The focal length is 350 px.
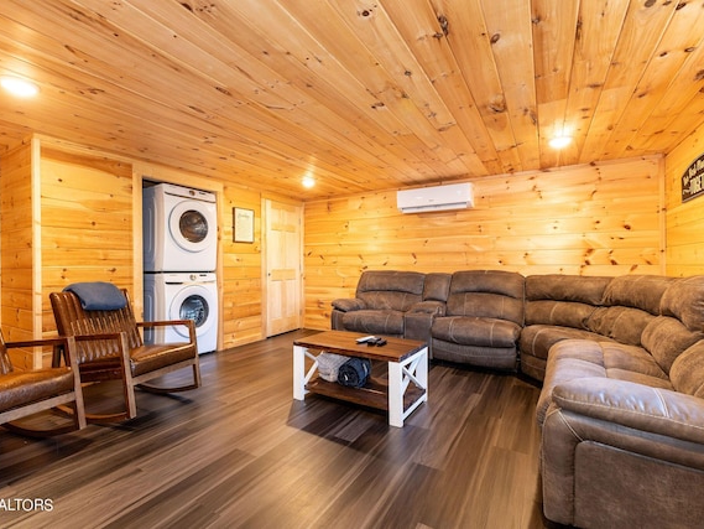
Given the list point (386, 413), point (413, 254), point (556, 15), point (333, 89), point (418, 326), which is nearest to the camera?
point (556, 15)

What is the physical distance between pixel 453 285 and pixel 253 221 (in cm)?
274

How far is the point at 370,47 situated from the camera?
5.61 feet

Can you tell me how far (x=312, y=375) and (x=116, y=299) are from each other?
5.75 ft

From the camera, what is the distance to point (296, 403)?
266 centimetres

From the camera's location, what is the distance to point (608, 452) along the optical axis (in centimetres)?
136

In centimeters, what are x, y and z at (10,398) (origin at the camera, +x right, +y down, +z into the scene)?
(-178, 69, 176)

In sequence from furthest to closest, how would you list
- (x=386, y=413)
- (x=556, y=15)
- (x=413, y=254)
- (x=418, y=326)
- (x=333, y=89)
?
(x=413, y=254)
(x=418, y=326)
(x=386, y=413)
(x=333, y=89)
(x=556, y=15)

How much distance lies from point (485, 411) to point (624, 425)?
4.37ft

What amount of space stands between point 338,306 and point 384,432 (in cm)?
224

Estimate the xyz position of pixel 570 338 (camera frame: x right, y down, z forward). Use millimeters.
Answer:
(1809, 616, 3006)

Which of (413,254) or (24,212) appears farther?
(413,254)

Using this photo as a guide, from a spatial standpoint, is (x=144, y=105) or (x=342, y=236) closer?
(x=144, y=105)

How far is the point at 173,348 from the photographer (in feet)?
8.73

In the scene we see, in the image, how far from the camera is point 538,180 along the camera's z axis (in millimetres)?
4217

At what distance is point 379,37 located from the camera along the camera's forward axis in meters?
1.64

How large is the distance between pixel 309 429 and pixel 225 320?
2519 mm

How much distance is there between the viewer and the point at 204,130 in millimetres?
2726

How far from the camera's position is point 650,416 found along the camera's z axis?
4.18 feet

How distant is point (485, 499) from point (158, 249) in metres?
3.57

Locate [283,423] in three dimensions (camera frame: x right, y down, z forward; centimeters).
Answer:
(-46, 105, 233)

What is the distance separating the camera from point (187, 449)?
1.98m

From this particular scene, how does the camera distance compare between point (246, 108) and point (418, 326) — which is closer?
point (246, 108)
